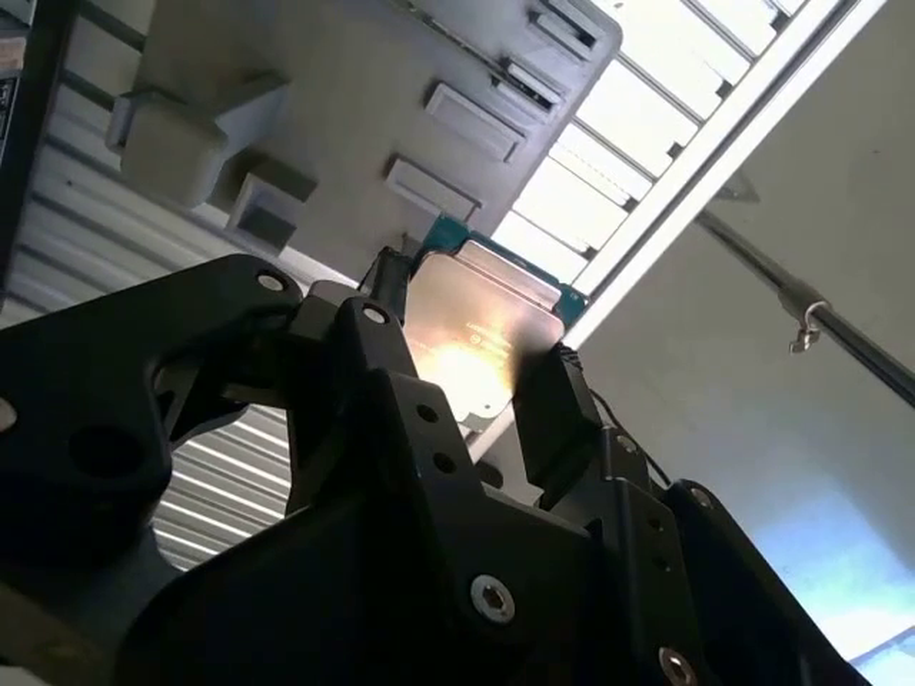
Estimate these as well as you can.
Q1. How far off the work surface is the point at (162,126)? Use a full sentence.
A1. Measured up from the work surface, the point at (162,126) is at 142 millimeters.

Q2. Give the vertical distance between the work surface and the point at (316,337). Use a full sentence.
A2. Relative to the work surface, the height of the point at (316,337) is 257 millimeters.

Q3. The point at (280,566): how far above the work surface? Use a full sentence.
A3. The point at (280,566) is 304 millimeters above the work surface.

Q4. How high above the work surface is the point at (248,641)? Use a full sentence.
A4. Measured up from the work surface, the point at (248,641) is at 313 millimeters.

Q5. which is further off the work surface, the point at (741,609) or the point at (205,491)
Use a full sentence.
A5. Of the point at (741,609) and the point at (205,491), the point at (741,609) is higher.

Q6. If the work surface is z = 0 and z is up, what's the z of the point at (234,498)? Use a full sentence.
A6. Relative to the work surface, the height of the point at (234,498) is 0 millimeters.

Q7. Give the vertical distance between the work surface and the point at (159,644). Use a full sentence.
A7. Relative to the work surface, the height of the point at (159,644) is 315 millimeters.

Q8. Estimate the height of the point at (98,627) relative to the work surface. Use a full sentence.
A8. Relative to the work surface, the height of the point at (98,627) is 312 millimeters.

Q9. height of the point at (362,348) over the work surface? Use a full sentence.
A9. Measured up from the work surface, the point at (362,348) is at 263 millimeters.

